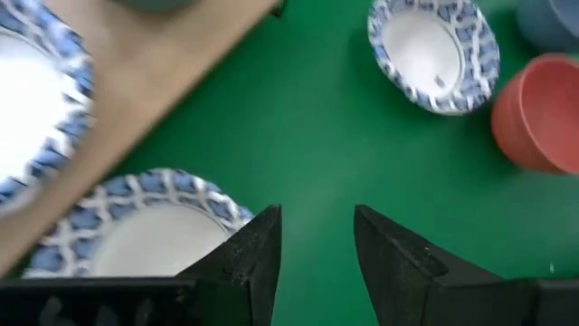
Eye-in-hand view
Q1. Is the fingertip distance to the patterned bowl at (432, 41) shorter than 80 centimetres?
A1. yes

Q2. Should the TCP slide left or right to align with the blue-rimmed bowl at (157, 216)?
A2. left

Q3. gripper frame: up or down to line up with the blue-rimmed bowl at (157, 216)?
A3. down

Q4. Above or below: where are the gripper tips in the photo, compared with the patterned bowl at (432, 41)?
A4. below

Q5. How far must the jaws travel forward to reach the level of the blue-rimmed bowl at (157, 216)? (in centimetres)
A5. about 14.3 centimetres

